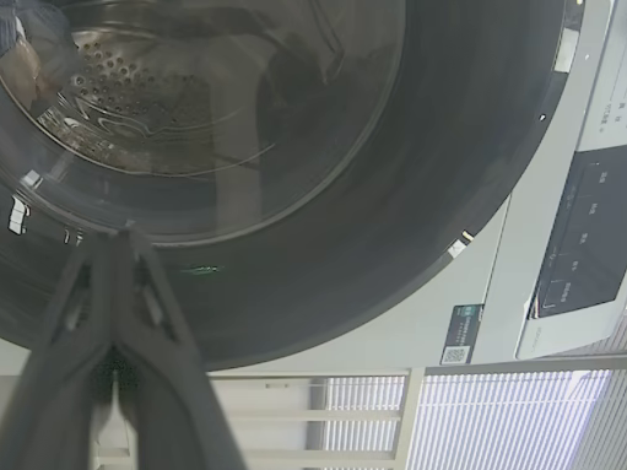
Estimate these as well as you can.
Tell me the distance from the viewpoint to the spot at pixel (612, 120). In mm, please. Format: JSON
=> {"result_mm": 475}
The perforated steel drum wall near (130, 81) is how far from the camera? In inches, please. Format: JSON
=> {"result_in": 15.1}
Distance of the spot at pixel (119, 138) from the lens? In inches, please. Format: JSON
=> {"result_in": 15.9}
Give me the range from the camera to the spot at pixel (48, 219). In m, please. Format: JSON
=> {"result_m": 0.404}
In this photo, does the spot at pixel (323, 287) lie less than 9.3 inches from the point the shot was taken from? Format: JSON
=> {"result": false}
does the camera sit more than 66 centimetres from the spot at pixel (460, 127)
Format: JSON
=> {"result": false}
